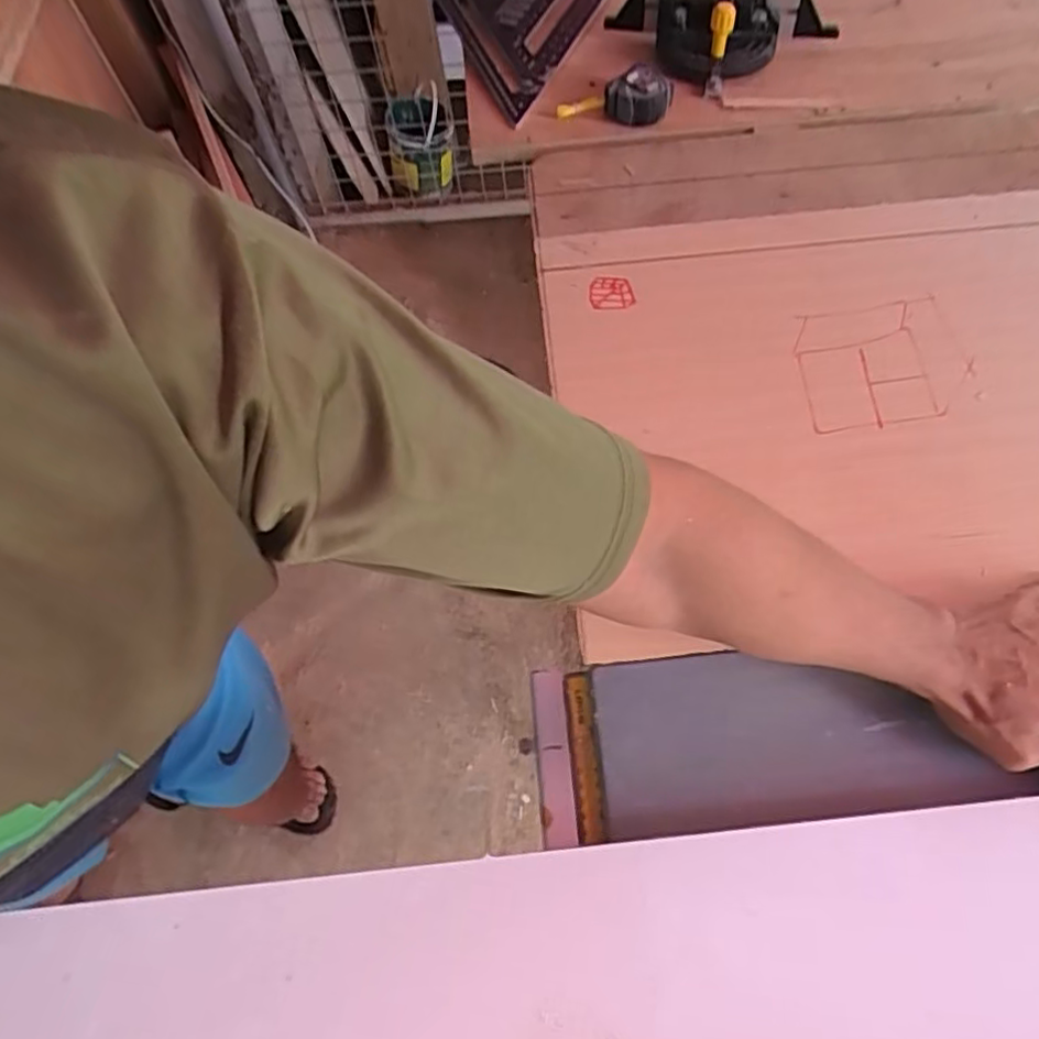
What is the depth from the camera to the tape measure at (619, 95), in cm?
81.3
